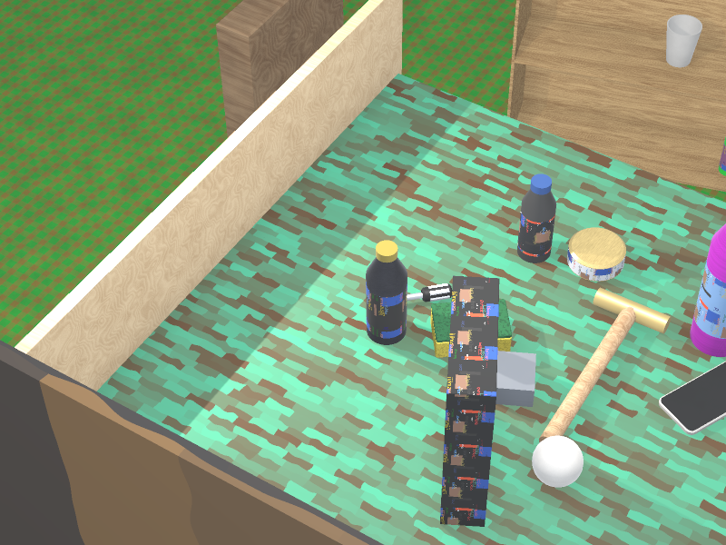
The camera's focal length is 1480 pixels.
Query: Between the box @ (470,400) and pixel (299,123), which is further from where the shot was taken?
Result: Pixel (299,123).
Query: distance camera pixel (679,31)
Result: Around 3.49m.
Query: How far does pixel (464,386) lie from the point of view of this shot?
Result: Around 1.71m.
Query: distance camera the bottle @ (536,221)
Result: Around 2.15m.
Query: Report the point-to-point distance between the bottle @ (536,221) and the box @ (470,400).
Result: Around 0.51m.
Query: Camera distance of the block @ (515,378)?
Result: Around 2.02m.
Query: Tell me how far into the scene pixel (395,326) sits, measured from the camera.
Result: Around 2.09m.
